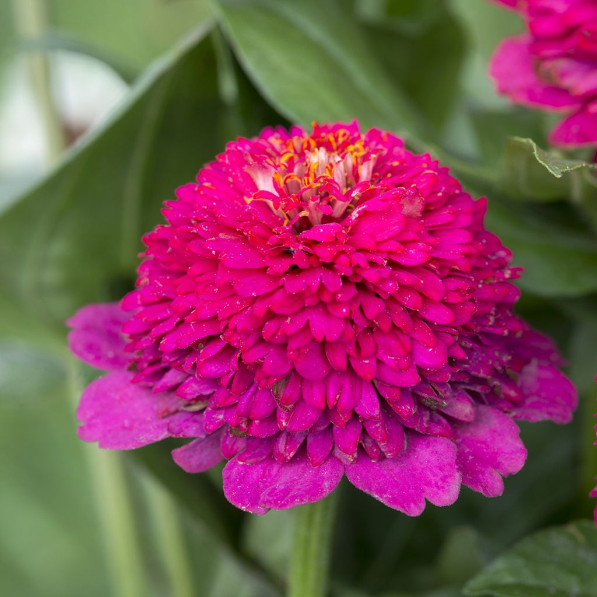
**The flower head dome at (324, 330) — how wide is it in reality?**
6.0 centimetres

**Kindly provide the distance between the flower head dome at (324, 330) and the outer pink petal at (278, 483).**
2.0 centimetres

